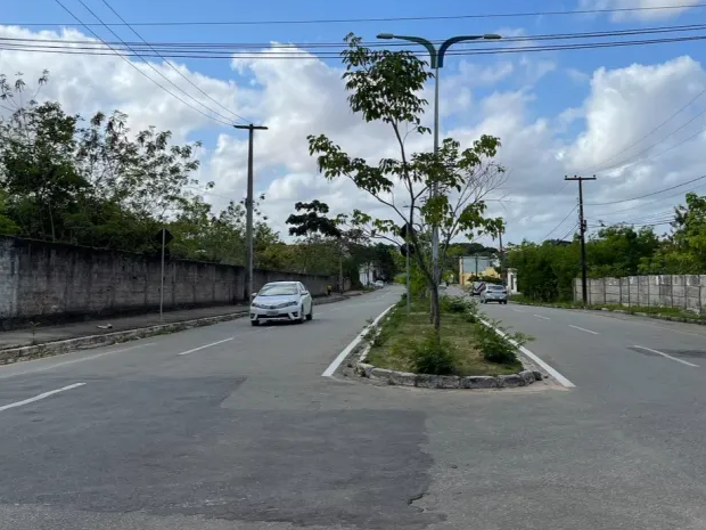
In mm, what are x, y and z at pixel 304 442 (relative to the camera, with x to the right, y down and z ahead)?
(-470, 1712, 7300)

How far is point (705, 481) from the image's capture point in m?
6.13

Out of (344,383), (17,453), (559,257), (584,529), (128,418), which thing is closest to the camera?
(584,529)

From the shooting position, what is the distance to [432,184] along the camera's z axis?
12819mm

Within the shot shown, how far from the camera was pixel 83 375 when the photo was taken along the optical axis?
12279mm

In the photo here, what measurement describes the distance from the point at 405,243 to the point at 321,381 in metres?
2.94

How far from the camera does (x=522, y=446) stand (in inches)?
288

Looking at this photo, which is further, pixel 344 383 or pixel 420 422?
pixel 344 383

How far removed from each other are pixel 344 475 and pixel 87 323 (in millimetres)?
19489

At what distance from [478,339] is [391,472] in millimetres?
8779

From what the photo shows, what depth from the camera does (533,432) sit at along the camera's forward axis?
7947mm

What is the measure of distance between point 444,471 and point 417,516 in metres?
1.23

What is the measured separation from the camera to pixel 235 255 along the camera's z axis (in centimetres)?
5302

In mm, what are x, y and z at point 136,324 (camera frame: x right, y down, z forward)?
(-7077, 1926, 24298)

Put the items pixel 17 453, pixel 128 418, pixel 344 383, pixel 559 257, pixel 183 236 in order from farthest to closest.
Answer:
pixel 559 257, pixel 183 236, pixel 344 383, pixel 128 418, pixel 17 453

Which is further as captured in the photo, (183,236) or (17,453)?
(183,236)

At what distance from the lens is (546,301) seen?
66.0 meters

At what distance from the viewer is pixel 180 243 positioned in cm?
3616

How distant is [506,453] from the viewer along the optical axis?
7.03 meters

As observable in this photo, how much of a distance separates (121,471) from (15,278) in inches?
617

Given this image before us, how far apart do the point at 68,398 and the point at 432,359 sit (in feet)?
17.5

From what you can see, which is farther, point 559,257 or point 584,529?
point 559,257

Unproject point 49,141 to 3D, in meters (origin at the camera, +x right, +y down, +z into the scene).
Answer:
(-10.81, -4.38, 26.18)
